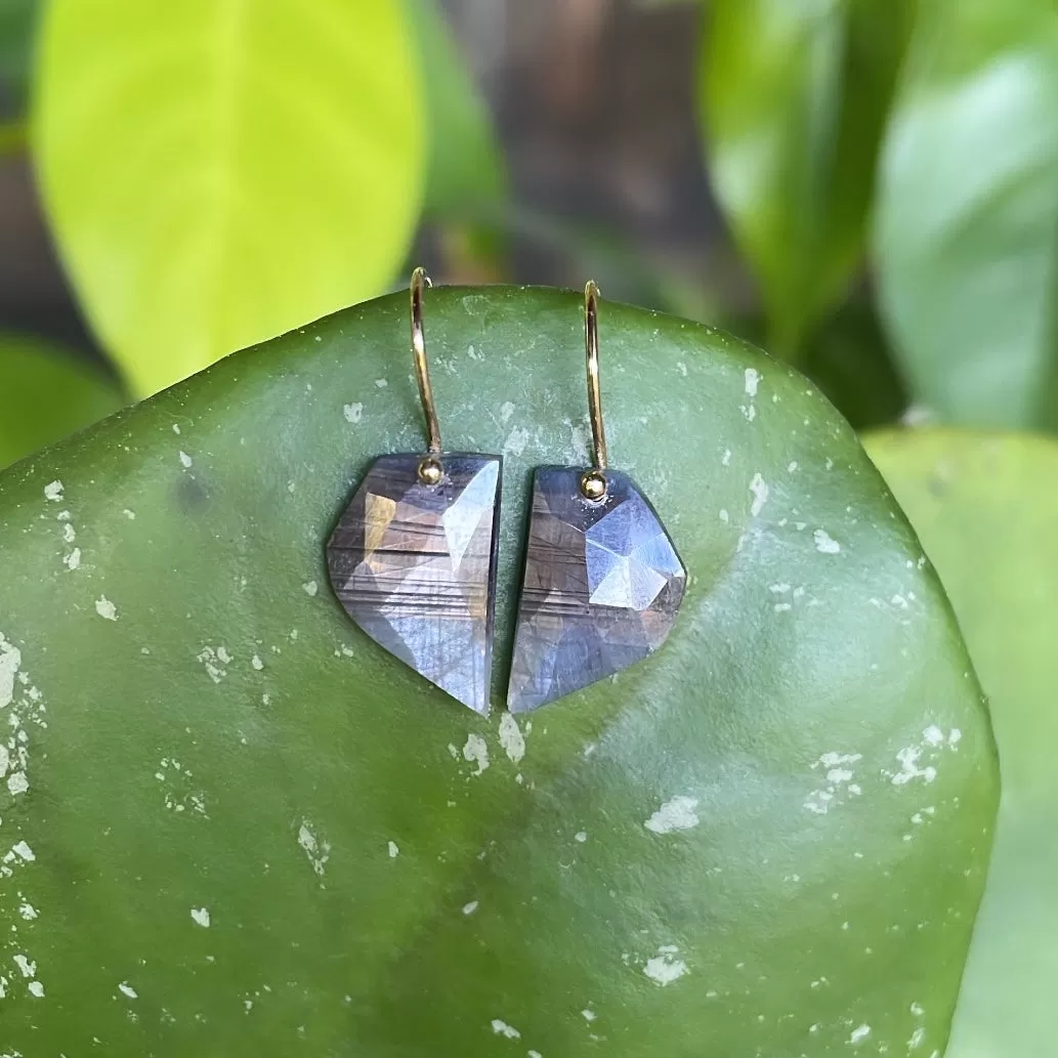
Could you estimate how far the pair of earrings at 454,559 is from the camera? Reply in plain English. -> 11.1 cm, roughly.
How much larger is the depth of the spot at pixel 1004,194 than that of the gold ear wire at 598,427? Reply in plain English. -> Around 5.4 cm, I think.
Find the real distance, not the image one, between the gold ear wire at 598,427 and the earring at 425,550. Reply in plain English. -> Close to 1.4 cm.
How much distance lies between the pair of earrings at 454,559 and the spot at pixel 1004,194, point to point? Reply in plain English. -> I'd say 8.3 cm.
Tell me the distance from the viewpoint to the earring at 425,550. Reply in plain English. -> 11.1 cm.
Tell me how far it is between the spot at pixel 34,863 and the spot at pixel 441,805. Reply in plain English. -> My estimate is 2.9 cm.
